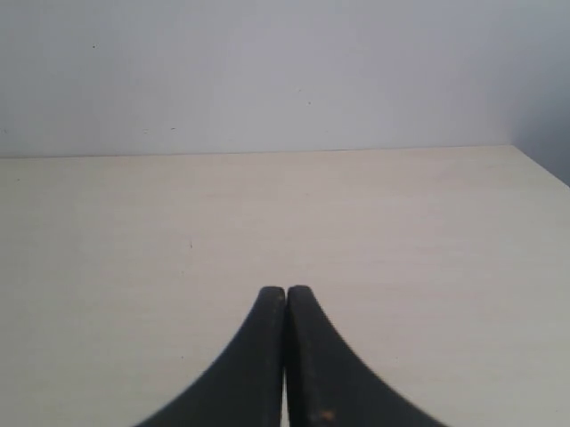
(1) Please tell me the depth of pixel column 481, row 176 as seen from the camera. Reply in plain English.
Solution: 59.2 centimeters, roughly.
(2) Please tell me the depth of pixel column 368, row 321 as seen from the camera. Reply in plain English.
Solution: 36.4 centimeters, roughly.
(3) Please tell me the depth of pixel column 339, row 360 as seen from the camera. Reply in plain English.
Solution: 8.0 centimeters, roughly.
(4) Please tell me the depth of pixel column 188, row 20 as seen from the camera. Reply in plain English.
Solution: 59.2 centimeters, roughly.
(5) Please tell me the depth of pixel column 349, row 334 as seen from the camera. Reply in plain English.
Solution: 34.9 centimeters, roughly.
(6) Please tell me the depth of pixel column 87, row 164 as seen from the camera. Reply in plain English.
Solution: 66.4 centimeters, roughly.
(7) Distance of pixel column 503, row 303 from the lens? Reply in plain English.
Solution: 37.8 centimeters, roughly.
